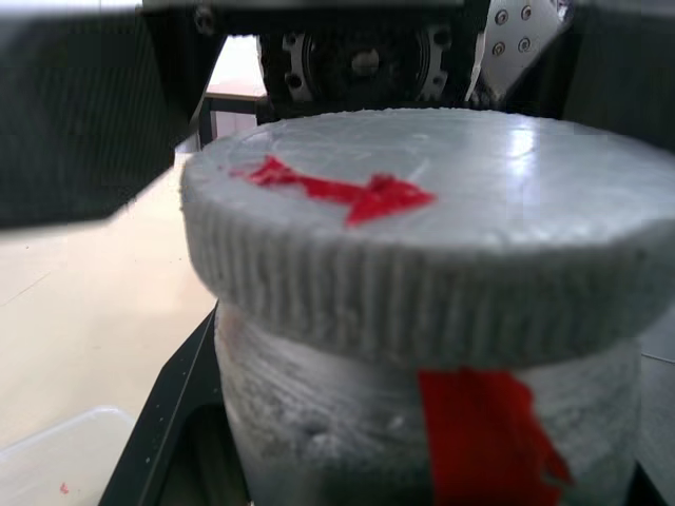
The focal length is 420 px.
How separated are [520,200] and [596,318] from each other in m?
0.018

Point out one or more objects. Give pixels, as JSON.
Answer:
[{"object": "silver-grey jar", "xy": [422, 421]}, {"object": "clear box", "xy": [53, 463]}]

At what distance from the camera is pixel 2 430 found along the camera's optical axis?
23.0 cm

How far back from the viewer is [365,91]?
0.366 ft

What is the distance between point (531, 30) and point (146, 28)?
150mm

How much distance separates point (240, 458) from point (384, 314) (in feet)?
0.114

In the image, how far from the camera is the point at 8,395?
0.826 feet

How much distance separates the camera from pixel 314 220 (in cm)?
5.2

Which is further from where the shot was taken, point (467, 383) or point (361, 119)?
point (361, 119)

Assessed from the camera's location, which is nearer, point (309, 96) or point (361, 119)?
point (361, 119)

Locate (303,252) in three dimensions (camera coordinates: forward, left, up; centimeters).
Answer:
(5.0, 0.4, 0.0)

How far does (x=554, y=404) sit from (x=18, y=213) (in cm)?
8.3

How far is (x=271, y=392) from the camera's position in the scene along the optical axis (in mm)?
60

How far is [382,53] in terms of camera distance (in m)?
0.105

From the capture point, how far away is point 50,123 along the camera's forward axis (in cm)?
6.2

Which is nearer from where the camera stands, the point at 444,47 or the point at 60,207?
the point at 60,207

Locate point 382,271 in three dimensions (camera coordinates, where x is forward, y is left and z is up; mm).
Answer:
(49, -5, -2)

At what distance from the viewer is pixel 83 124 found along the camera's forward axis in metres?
0.067
